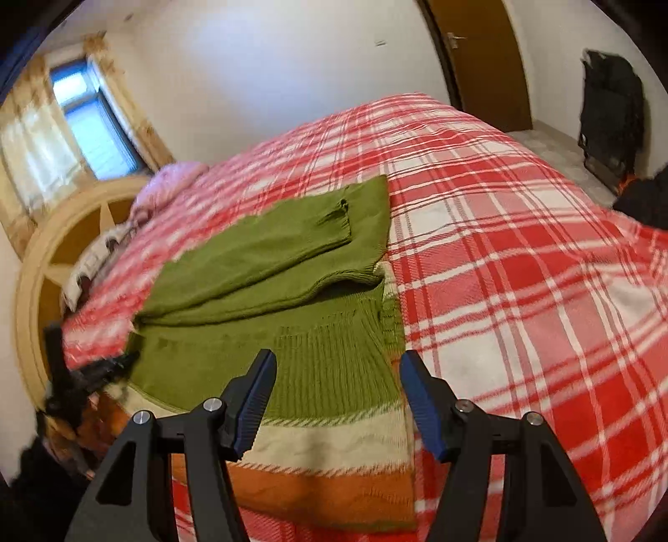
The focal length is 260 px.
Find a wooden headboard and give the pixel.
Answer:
(53,259)

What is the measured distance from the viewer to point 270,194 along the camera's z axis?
1.596 feet

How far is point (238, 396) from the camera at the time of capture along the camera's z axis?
0.267ft

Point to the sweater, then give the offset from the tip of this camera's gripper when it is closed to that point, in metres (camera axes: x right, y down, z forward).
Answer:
(272,259), offset (-0.075, -0.068, 0.157)

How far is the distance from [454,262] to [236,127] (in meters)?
2.400

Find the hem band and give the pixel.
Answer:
(334, 437)

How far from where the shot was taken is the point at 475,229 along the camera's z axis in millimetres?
214

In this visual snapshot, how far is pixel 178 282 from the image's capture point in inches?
13.78

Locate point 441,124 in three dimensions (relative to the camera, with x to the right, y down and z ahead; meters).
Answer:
(0.235, -0.362, 0.455)

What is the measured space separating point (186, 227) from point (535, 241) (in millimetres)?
772

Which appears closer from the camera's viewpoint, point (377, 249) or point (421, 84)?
point (377, 249)

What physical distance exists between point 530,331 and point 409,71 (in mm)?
2319

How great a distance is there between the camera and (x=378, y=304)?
0.197 meters

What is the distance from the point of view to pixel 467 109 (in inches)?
62.24

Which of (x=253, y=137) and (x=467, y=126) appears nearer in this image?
(x=467, y=126)

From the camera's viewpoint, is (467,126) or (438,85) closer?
(467,126)

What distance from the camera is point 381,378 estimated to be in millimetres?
156

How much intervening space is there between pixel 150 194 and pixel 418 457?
166.1cm

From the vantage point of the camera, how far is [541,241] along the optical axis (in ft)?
0.564

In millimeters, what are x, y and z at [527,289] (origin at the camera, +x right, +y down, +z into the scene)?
(142, 2, 152)
